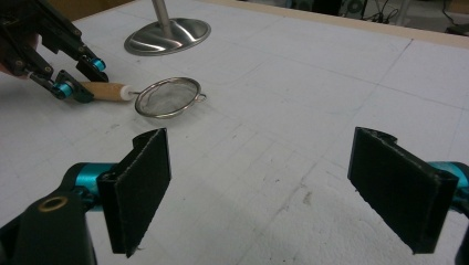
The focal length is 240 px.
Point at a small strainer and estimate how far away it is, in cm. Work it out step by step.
Pixel: (172, 95)
Edge pixels: (138, 113), (198, 83)
Size in the image = √((198 - 138)² + (113 - 83)²) = 67 px
Physical size ≈ 7.3 cm
Distance = focal length × physical size / size in the image = 240 × 7.3 / 67 = 26.1 cm
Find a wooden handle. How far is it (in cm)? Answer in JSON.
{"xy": [107, 91], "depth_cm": 27.2}
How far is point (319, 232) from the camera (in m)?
0.147
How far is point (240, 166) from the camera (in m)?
0.191
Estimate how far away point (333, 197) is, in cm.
16.3
